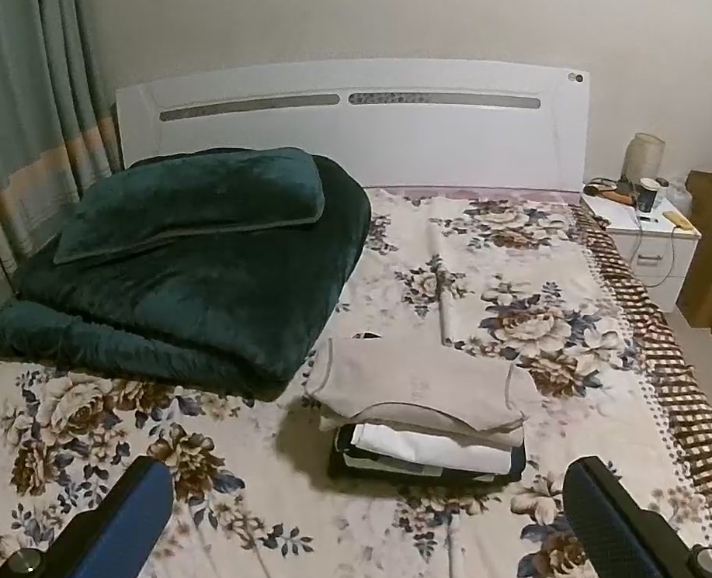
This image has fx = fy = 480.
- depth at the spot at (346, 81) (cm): 158.5
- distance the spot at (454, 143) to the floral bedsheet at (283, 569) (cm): 147.7
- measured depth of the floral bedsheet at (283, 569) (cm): 62.8
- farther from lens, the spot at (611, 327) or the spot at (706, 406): spot at (611, 327)
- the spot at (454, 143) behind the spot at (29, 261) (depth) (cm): 56.7
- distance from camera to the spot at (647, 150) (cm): 164.6
